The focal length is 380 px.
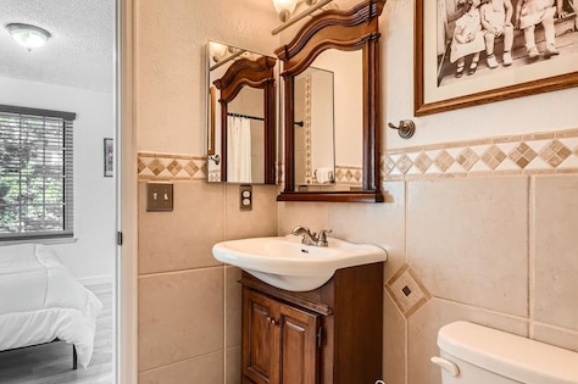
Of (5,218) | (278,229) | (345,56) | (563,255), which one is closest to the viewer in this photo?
(563,255)

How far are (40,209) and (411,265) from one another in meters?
4.39

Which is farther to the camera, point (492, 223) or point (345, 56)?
point (345, 56)

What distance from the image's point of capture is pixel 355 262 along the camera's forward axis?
1367 mm

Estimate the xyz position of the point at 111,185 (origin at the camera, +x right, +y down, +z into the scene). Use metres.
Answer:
(-2.19, -0.08, 4.70)

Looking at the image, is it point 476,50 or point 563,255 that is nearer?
point 563,255

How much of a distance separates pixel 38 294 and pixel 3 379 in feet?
1.77

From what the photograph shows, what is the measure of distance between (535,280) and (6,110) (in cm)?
497

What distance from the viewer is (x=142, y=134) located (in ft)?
5.33

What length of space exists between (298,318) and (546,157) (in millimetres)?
967

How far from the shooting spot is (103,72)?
396 cm

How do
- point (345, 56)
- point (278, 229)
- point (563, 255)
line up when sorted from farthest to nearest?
point (278, 229), point (345, 56), point (563, 255)

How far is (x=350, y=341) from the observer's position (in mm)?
1373

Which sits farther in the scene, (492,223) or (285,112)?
(285,112)

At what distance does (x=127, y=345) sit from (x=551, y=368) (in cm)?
148

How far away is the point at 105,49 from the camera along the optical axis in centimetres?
331

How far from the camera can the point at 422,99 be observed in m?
1.38

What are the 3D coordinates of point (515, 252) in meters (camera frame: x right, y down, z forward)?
(0.68, 0.18, 1.14)

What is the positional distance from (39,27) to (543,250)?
3.43 m

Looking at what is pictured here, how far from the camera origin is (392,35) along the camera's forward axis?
1495 millimetres

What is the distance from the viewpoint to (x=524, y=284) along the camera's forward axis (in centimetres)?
112

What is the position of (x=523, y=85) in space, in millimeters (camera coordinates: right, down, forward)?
(690, -312, 1120)

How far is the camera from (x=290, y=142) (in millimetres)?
1934
